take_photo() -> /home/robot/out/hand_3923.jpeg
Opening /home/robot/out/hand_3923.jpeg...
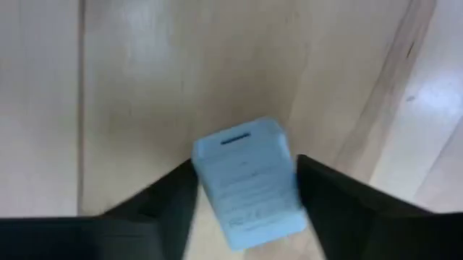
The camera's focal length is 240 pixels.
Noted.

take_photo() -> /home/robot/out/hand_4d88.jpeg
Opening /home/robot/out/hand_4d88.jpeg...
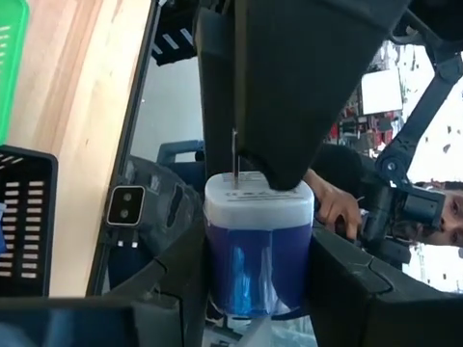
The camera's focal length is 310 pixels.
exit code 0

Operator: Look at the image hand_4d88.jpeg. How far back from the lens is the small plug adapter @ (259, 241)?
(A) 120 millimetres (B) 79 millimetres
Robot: (B) 79 millimetres
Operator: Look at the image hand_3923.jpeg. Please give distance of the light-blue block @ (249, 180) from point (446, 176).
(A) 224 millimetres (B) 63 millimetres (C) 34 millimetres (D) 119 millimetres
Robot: (D) 119 millimetres
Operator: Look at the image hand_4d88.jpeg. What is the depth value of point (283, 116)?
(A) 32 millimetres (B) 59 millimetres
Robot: (B) 59 millimetres
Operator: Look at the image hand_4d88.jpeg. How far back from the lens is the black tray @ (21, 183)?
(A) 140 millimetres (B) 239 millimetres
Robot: (B) 239 millimetres
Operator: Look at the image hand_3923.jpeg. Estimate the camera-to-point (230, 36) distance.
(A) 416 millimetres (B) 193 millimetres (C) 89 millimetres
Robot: (C) 89 millimetres
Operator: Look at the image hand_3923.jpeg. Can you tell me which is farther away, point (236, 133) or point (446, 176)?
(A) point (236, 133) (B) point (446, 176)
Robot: (B) point (446, 176)
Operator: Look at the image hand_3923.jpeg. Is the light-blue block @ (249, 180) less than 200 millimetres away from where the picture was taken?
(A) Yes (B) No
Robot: (A) Yes
